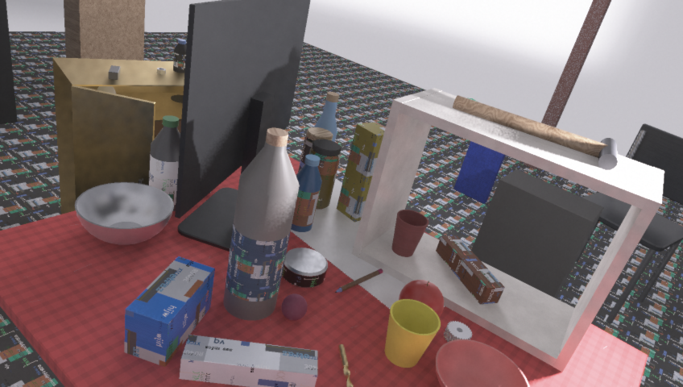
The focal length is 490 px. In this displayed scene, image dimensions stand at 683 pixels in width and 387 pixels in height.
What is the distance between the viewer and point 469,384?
765mm

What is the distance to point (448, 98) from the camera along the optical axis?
965 millimetres

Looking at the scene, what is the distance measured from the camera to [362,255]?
100.9 cm

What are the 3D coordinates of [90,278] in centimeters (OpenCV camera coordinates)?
(-40.8, 13.8, 79.8)

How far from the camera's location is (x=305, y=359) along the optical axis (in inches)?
27.31

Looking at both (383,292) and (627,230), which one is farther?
(383,292)

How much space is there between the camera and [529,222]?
2.062 metres

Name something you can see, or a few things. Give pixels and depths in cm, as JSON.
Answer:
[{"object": "pen", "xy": [359, 280], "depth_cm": 93.1}, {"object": "box", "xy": [360, 169], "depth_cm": 109.4}, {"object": "bottle", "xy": [307, 194], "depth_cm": 101.0}, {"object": "monitor", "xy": [232, 101], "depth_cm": 81.4}]

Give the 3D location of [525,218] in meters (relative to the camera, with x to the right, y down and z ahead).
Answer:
(0.776, 0.107, 2.068)

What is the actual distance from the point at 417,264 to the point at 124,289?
1.810 ft

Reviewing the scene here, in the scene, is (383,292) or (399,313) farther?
(383,292)

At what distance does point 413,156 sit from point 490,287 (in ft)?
1.008

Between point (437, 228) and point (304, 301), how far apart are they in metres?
2.135

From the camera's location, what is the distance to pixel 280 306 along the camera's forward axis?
83.6 centimetres

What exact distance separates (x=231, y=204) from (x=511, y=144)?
59.7 cm

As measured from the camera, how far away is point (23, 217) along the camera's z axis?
6.990 feet

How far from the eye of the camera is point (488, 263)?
2223 millimetres

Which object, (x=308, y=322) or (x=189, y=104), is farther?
(x=308, y=322)
